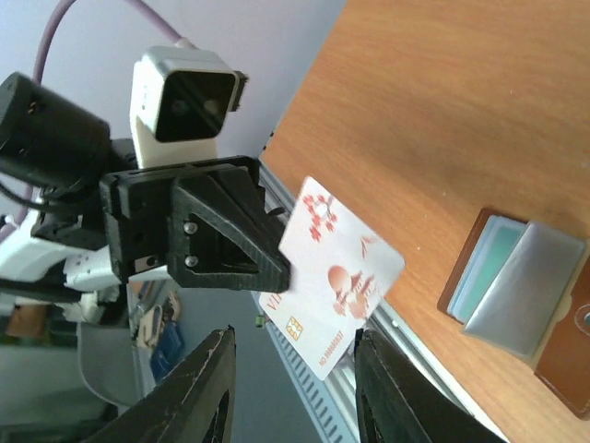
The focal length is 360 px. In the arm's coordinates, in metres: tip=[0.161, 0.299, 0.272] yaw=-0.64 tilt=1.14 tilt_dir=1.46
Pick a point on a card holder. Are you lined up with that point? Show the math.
Card holder: at (560, 364)
Spot straight below the gripper: (562, 375)
Gap right in the picture ≈ -0.001 m
Gap up in the picture ≈ 0.006 m
Picture right, in the arm's axes = (cos(yaw), sin(yaw)) = (cos(-0.64), sin(-0.64)) = (0.802, -0.597)
Picture up, in the arm's axes = (-sin(yaw), cos(yaw)) = (0.597, 0.802)
Move = gap right · picture right + gap up · picture up = -0.001 · (0.802, -0.597) + 0.006 · (0.597, 0.802) = (0.003, 0.005) m
Goal = tip + move = (0.161, 0.299) + (0.003, 0.005) = (0.164, 0.304) m
Length of the move = √(0.003² + 0.005²) = 0.006 m
Lined up (within 0.02 m)? 0.006 < 0.02, so yes
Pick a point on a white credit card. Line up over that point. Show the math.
White credit card: at (345, 268)
Spot straight below the gripper: (562, 375)
Gap right in the picture ≈ -0.015 m
Gap up in the picture ≈ 0.034 m
Picture right, in the arm's axes = (cos(yaw), sin(yaw)) = (cos(-0.64), sin(-0.64)) = (0.802, -0.597)
Picture up, in the arm's axes = (-sin(yaw), cos(yaw)) = (0.597, 0.802)
Move = gap right · picture right + gap up · picture up = -0.015 · (0.802, -0.597) + 0.034 · (0.597, 0.802) = (0.008, 0.036) m
Goal = tip + move = (0.161, 0.299) + (0.008, 0.036) = (0.169, 0.335) m
Length of the move = √(0.008² + 0.036²) = 0.037 m
Lined up already (within 0.02 m)? 0.037 ≥ 0.02, so no
